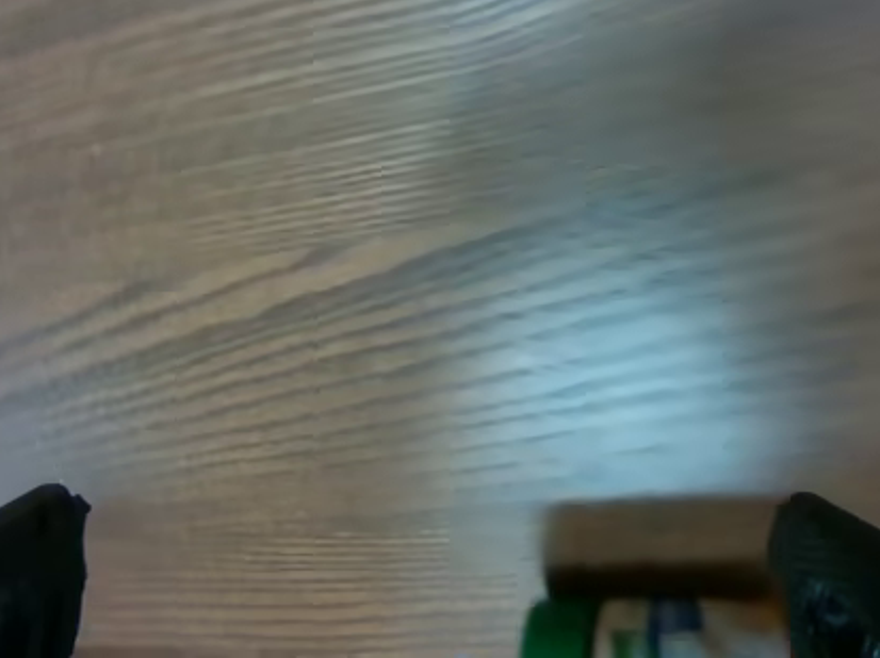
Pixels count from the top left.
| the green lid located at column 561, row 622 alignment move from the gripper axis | Right by 1.6 in, down by 5.4 in. |
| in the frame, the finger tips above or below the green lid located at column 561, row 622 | Above. |
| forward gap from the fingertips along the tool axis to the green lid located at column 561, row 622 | 3.7 in. |
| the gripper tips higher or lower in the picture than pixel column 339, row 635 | Higher. |
